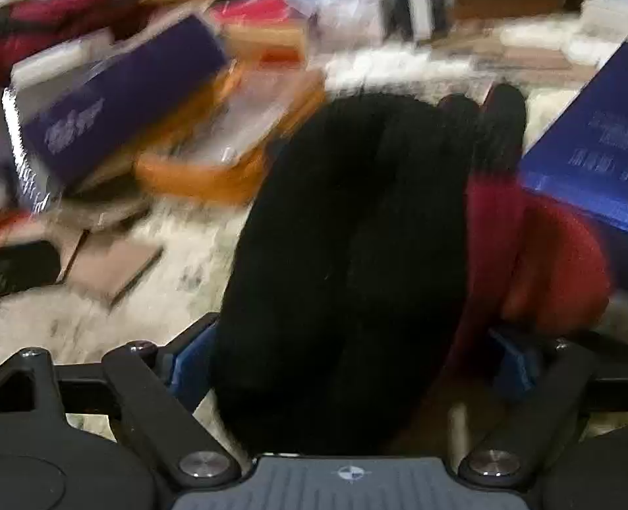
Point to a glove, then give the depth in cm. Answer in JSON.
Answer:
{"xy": [356, 250], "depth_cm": 9.7}

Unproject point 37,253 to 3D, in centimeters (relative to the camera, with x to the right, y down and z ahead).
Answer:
(-10.5, 0.2, 16.7)

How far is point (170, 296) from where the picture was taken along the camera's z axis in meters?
0.203

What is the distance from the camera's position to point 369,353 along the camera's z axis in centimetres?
9.8

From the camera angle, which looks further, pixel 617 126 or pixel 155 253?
pixel 155 253

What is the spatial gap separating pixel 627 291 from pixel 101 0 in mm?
427

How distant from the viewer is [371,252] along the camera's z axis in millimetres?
95

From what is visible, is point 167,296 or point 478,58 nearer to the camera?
point 167,296

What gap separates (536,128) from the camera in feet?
0.842

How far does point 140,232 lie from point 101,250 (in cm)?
2.2

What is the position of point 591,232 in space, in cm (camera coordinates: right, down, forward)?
(7.3, -0.5, 11.6)

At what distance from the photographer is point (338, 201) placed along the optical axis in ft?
0.319

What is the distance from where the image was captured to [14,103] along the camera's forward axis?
26.6 centimetres

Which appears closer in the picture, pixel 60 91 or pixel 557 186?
pixel 557 186

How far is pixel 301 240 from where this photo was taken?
10.0 cm

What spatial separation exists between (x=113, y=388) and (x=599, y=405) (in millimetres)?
89

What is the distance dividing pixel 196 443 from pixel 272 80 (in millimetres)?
268

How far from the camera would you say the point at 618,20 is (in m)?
0.347
